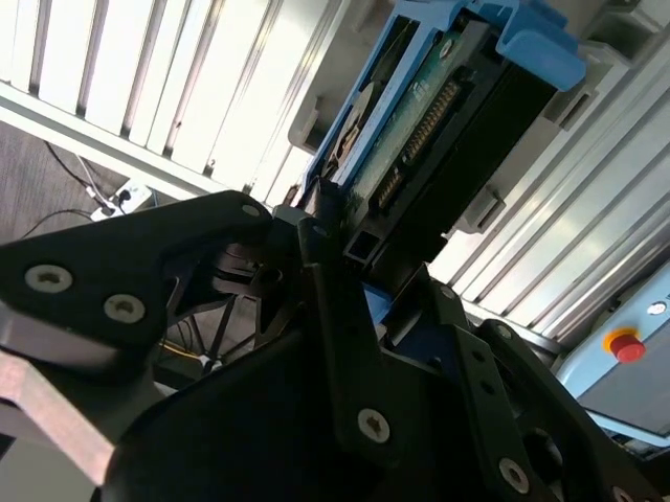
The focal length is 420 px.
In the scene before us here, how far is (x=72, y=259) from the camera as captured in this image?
72 millimetres

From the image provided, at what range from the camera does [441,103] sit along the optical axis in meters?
0.102

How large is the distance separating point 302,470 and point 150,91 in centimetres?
37.5

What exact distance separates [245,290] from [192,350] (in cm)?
159.2

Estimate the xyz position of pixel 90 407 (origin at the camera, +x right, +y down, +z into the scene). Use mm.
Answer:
(-36, 24, 61)

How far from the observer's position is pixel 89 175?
1.298 meters

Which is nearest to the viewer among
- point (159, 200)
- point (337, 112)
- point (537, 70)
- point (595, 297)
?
point (537, 70)

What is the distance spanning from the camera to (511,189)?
39.5 cm

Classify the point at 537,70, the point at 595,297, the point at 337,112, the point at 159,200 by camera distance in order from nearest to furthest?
the point at 537,70
the point at 337,112
the point at 595,297
the point at 159,200

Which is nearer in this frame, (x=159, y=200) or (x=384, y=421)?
(x=384, y=421)

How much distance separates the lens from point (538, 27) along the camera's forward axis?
0.088 metres

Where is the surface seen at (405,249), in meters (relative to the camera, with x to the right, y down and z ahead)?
(0.020, 0.000, 0.117)

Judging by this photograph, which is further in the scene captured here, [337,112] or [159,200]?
[159,200]

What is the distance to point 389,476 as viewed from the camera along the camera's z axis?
6.4 centimetres

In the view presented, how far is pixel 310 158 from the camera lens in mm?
386

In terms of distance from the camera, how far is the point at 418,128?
0.350ft

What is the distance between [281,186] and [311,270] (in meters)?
0.316

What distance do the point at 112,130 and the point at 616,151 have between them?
0.459m

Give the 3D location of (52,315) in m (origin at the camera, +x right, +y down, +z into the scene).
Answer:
(-0.042, 0.010, 0.061)

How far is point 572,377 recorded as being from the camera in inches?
18.65

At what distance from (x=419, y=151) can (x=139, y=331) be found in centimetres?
7.7

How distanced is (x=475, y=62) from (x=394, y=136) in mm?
33
